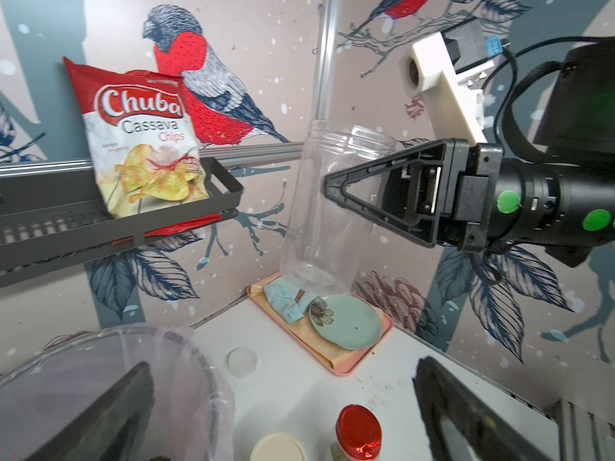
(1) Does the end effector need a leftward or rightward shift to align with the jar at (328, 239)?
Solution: Right
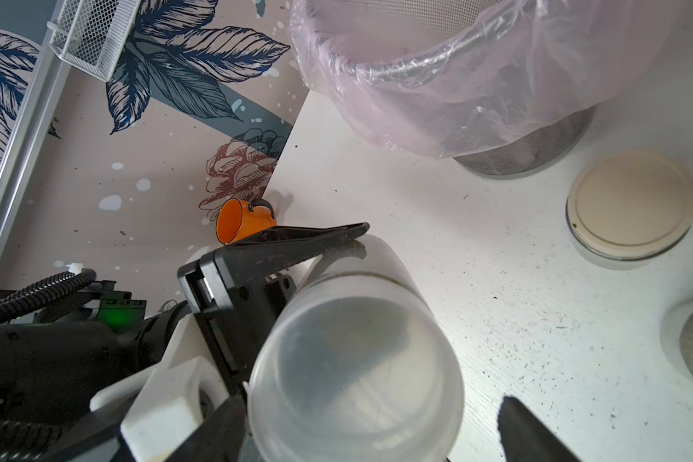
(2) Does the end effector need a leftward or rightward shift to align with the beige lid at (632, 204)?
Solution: Right
